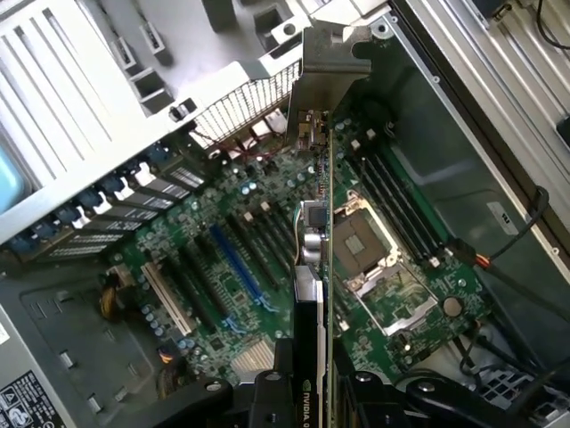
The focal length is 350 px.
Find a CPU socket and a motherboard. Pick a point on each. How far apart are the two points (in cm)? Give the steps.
CPU socket: pixel (367, 253), depth ≈ 37.6 cm
Motherboard: pixel (207, 267), depth ≈ 38.0 cm
Difference in the image plane ≈ 17.3 cm
Depth difference = 38.0 − 37.6 = 0.4 cm
Straight-line distance = √(difference in the image plane² + depth difference²) = √(17.3² + 0.4²) = 17.3 cm
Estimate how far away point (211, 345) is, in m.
0.37
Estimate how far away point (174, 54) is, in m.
0.41
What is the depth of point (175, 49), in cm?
40.9
